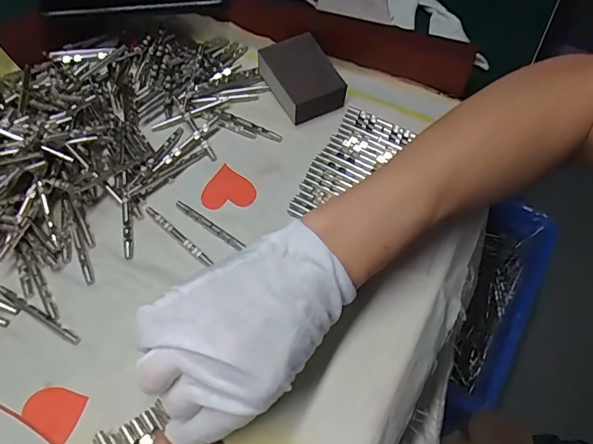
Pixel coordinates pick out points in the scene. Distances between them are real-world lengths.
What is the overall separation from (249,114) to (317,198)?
0.102m

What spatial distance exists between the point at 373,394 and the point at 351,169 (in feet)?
0.537

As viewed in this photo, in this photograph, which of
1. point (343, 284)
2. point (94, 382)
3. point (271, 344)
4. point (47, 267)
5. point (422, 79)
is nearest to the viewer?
point (271, 344)

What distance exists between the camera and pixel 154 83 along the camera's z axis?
1.270 ft

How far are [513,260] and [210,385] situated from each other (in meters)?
0.794

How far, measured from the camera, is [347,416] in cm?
25.1

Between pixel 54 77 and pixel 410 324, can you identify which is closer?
pixel 410 324

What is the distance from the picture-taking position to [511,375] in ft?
2.070

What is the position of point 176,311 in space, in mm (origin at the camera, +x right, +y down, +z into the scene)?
(-55, 41, 211)

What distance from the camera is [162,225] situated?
32.5 cm

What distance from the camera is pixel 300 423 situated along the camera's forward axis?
0.811 ft

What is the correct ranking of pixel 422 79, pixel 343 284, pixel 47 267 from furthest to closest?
pixel 422 79
pixel 47 267
pixel 343 284

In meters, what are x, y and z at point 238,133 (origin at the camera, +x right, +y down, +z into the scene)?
(-0.047, -0.072, 0.372)

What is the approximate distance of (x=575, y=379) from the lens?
54.2 centimetres

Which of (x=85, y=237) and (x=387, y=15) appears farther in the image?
(x=387, y=15)

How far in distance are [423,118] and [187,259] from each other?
0.724 feet

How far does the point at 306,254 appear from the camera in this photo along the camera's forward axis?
0.239 metres

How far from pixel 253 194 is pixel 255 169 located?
0.024 metres

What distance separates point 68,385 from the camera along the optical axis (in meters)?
0.266

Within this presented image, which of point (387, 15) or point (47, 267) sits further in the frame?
point (387, 15)

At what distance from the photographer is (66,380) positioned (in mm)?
268

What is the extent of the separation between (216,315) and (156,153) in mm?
187

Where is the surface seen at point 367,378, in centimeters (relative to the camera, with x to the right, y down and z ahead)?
(4.1, 8.9, 26.1)
